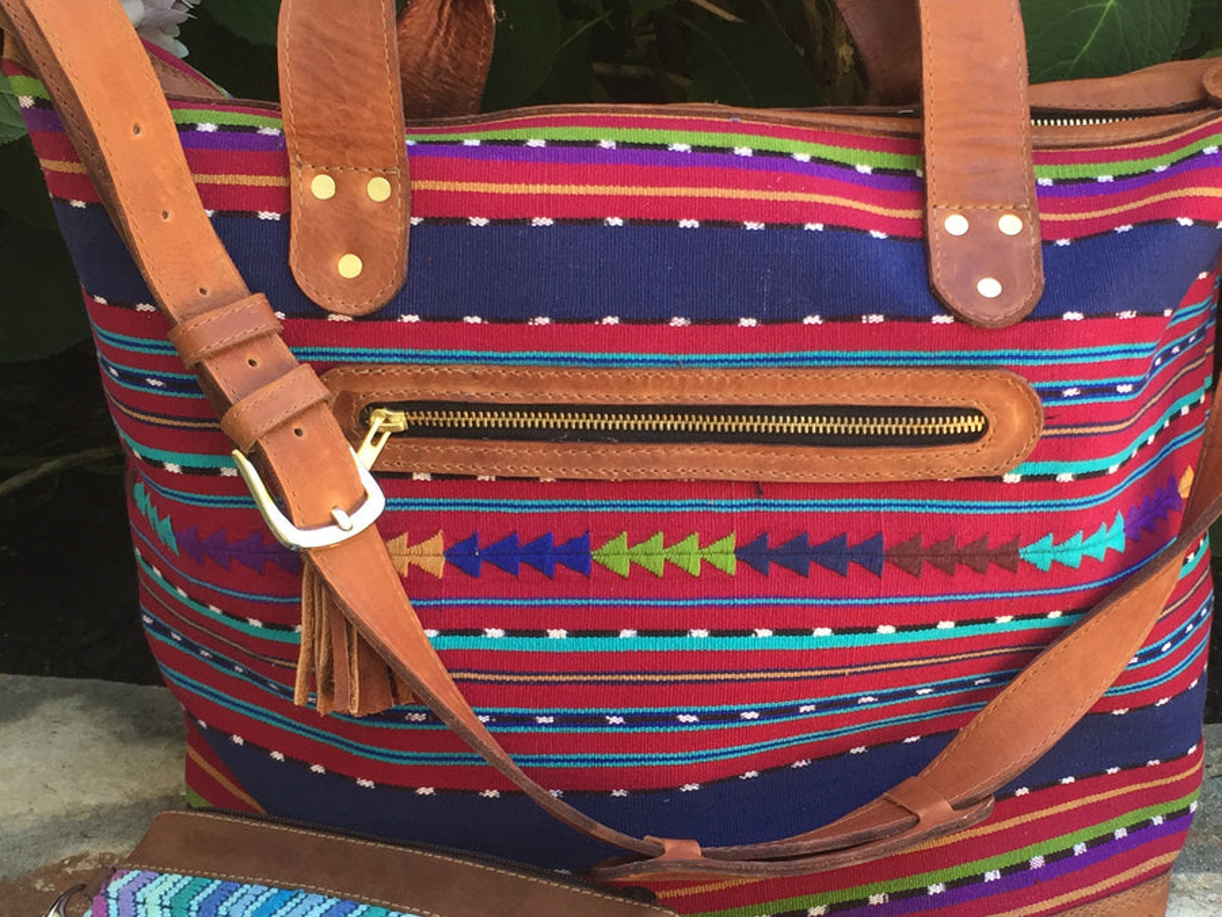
Find the distance between the leather tassel and the camera. (in centimetres) -> 91.0
how far apart the leather strap buckle at column 337, row 514 and the striped woven tote bag at column 682, row 418
(in centimetres) -> 13.4
Please report the distance between the lens and the surface at column 985, row 227. (in centimetres) -> 91.0
What's the distance to the leather strap buckle at column 337, row 514 from the camera position? (in centimetres) -> 88.3
Guess how far the surface at column 84, row 228 is from the lens. (in centimetres) -> 91.3
Could you tell me how far apart the leather tassel at column 338, row 657 and the surface at column 682, row 400 really are? (in centimetres) -> 16.1
The striped woven tote bag: less than 200 cm from camera? -> Yes
Please compute the straight-line distance between the surface at column 84, row 228 and the surface at column 1042, row 541. (in centimetres) -> 38.4
